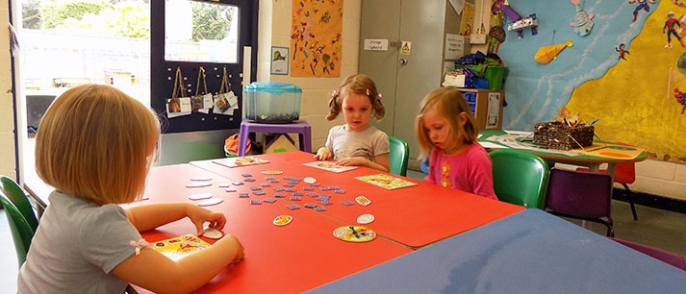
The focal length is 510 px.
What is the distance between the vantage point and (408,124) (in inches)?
200

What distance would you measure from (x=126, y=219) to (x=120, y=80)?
5596 millimetres

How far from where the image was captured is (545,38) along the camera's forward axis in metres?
4.56

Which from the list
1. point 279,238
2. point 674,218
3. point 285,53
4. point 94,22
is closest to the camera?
point 279,238

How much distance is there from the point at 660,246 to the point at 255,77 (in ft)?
11.2

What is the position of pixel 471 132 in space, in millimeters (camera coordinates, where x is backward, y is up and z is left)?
(-2174, 64, -554)

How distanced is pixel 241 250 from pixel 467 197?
0.90 metres

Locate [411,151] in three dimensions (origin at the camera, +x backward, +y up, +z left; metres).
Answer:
(-5.14, -0.04, -0.69)

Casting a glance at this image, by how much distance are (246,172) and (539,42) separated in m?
3.55

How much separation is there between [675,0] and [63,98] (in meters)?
4.34

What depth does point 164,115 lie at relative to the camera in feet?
13.5

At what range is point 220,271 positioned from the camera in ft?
3.46

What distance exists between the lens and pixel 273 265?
3.56 feet

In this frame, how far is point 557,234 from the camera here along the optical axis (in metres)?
1.35

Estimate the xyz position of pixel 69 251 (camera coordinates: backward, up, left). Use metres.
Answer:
(-0.93, -0.19, 0.50)

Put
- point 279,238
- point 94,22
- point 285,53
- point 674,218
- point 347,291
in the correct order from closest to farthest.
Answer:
point 347,291
point 279,238
point 674,218
point 285,53
point 94,22

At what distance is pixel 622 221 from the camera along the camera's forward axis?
12.3ft

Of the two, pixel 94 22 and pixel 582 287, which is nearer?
pixel 582 287

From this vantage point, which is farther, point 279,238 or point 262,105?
point 262,105

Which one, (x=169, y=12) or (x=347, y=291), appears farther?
(x=169, y=12)

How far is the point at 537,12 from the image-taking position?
15.0ft

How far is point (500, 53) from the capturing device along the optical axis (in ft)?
16.0

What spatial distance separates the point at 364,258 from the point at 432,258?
0.16 m
